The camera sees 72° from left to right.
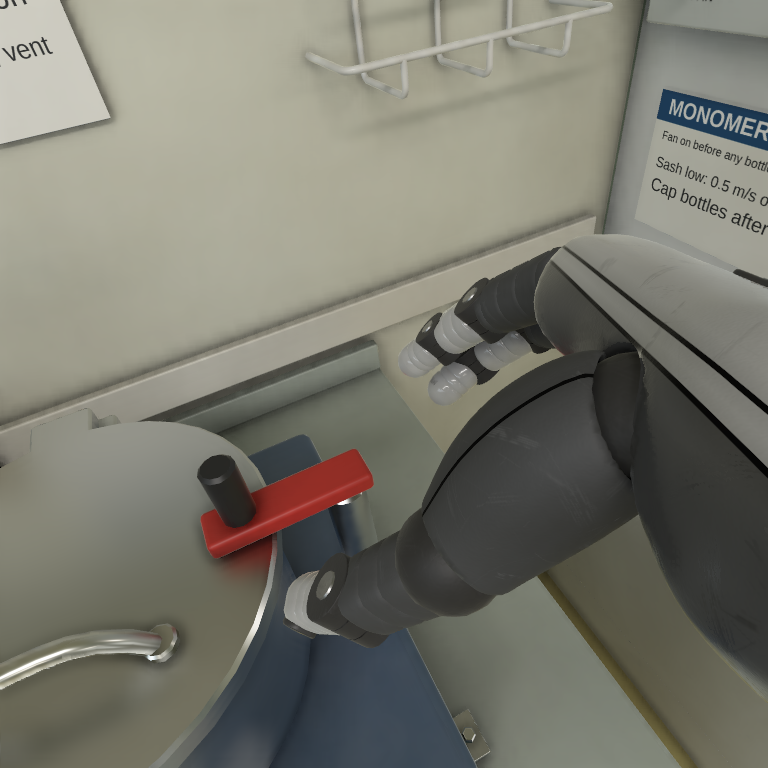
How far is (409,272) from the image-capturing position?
2.073 ft

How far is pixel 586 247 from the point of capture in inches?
4.54

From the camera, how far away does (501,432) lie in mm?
87

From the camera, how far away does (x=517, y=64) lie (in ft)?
1.762

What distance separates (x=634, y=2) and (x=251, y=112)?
0.422 m

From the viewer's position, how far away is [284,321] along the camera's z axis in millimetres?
597

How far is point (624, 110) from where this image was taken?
62.9 cm

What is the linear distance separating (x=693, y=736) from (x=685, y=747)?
67 millimetres

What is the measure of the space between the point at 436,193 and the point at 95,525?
18.34 inches

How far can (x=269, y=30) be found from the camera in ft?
1.405

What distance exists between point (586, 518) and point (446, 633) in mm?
391

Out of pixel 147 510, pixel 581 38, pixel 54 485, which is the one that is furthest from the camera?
pixel 581 38

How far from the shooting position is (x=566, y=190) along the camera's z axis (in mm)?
663

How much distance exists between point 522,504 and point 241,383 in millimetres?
569

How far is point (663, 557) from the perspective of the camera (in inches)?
2.71

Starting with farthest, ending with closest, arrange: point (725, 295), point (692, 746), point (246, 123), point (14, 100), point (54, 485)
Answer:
point (692, 746), point (246, 123), point (14, 100), point (54, 485), point (725, 295)

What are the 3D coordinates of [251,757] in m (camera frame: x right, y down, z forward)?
(-0.070, 0.196, 0.277)

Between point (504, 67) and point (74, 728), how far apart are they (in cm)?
61.2

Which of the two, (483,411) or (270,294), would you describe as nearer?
(483,411)

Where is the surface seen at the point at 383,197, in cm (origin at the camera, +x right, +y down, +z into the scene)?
(-0.1, -19.8, 55.9)

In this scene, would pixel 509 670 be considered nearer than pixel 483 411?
No

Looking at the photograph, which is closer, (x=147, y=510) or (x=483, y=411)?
(x=483, y=411)

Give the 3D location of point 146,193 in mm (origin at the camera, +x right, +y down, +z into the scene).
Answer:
(-207, -166, 459)
